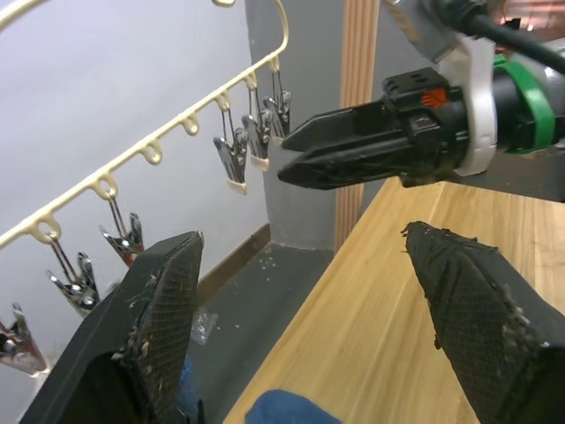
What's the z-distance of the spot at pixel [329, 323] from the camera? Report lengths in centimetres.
Around 36.4 centimetres
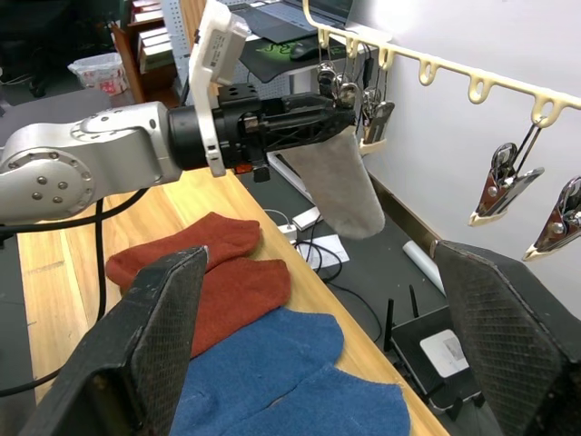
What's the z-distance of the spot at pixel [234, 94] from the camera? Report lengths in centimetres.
Around 26.9 centimetres
